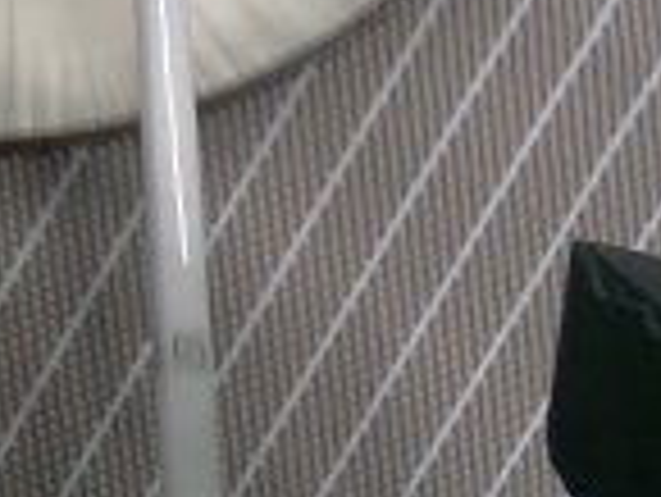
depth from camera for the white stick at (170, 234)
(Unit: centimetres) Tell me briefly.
Looking through the camera, the white stick at (170, 234) is about 12.4 centimetres away.
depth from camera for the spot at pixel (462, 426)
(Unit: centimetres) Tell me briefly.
Looking through the camera, the spot at pixel (462, 426) is about 17.5 centimetres away.
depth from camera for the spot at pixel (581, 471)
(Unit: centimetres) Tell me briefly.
Looking through the camera, the spot at pixel (581, 471) is about 10.1 centimetres away.
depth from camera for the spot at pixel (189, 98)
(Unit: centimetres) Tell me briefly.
Looking through the camera, the spot at pixel (189, 98) is about 12.7 centimetres away.
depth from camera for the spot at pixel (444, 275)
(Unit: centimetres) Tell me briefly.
Looking through the camera, the spot at pixel (444, 275) is about 17.2 centimetres away.
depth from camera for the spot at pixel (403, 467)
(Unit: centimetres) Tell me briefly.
Looking through the camera, the spot at pixel (403, 467) is about 17.4 centimetres away.
